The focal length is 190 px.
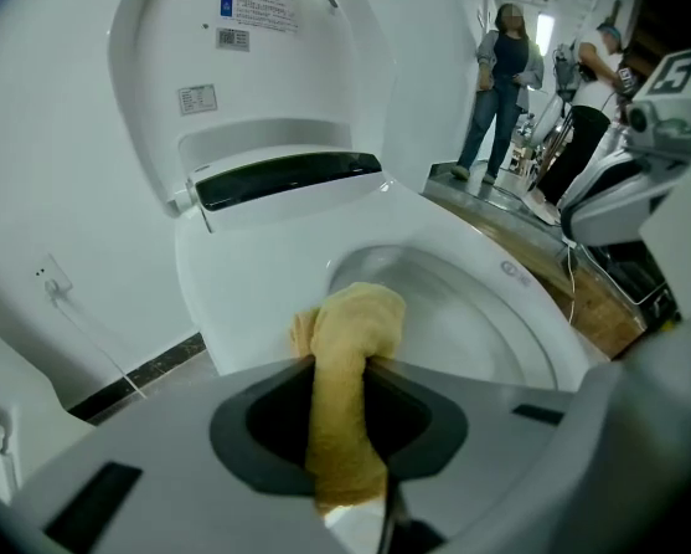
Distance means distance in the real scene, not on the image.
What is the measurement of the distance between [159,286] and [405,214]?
0.538m

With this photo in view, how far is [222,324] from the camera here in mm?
118

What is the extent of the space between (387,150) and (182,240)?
0.792 m

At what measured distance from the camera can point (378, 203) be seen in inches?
11.17

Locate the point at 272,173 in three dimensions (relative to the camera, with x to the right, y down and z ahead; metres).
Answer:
(-0.084, -0.120, 0.188)

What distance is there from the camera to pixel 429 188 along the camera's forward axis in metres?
1.123

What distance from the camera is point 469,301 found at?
10.90 inches

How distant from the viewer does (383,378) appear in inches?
3.08

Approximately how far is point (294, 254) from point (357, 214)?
0.392 ft

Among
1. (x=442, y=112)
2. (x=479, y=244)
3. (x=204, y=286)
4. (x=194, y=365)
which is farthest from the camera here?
(x=442, y=112)

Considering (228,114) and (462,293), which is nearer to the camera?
(228,114)

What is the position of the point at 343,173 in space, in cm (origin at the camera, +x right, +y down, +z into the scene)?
(-0.2, -15.0, 24.7)

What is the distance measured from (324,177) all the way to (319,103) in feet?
0.544

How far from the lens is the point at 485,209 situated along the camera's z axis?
949 millimetres

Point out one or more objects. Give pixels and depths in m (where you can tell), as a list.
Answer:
- seat (516, 297)
- cloth (349, 379): 0.083 m

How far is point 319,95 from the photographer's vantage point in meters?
0.236

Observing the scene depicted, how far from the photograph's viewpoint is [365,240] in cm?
24.5
